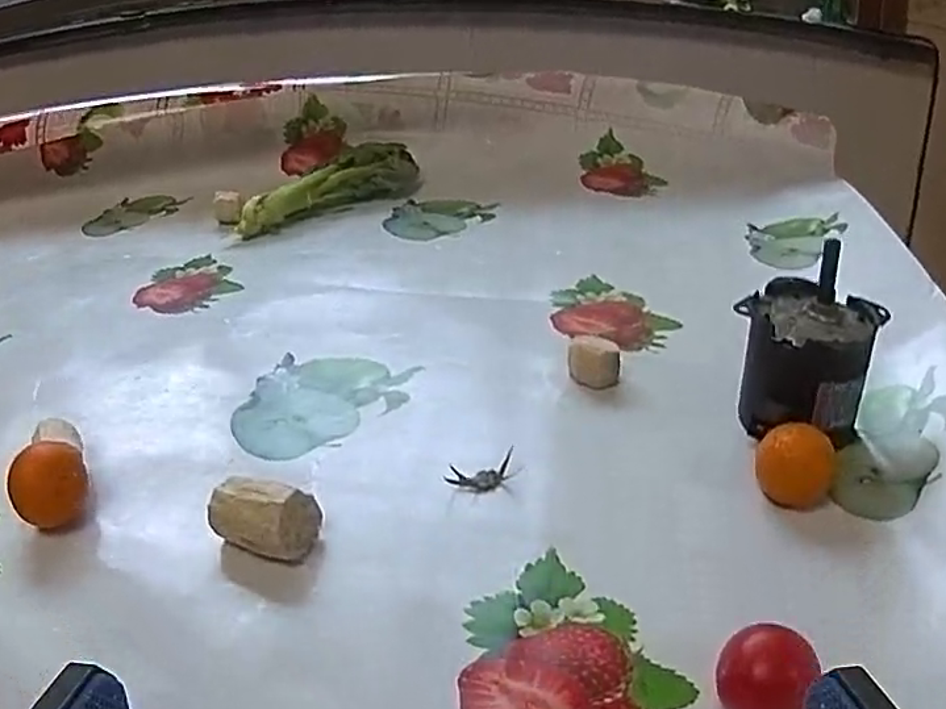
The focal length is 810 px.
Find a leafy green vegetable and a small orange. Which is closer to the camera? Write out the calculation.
Leafy green vegetable: at (370, 170), depth ≈ 61.1 cm
Small orange: at (794, 461), depth ≈ 30.5 cm
Compare the depths: 30.5 < 61.1
Closer: small orange
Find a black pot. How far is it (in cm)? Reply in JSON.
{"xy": [808, 378], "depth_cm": 32.3}
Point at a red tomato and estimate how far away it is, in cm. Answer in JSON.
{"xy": [765, 668], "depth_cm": 22.0}
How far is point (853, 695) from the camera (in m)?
0.095
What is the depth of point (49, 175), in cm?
71.0
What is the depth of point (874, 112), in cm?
120.6
